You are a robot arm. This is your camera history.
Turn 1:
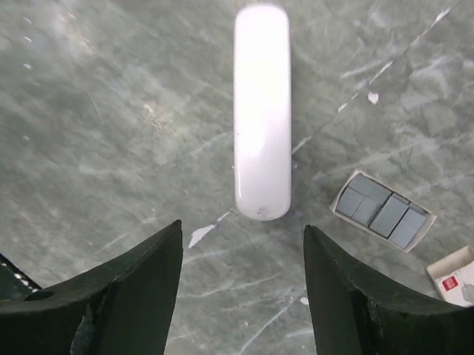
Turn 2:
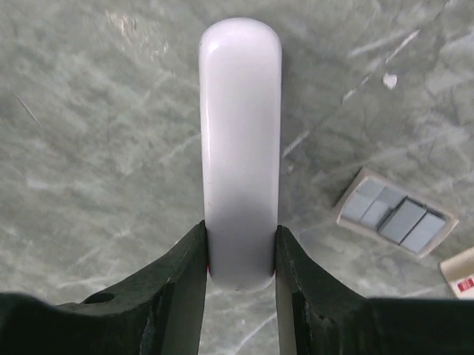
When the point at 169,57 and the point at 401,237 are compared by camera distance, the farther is the point at 401,237.
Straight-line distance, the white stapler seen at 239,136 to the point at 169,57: 6.3 centimeters.
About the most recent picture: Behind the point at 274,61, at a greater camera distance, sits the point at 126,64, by 4.8 centimeters.
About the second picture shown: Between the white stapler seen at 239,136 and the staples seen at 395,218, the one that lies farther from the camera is the staples.
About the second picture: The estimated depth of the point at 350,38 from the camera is 15.0 centimeters.
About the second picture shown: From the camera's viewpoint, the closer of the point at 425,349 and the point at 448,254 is the point at 425,349.
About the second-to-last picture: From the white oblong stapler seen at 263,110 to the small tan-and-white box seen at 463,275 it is 16.6 centimeters.
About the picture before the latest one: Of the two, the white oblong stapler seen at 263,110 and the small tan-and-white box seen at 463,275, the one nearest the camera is the white oblong stapler.
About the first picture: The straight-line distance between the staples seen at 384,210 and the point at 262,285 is 9.6 centimeters.
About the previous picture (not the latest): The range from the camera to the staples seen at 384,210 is 21.2 centimeters.
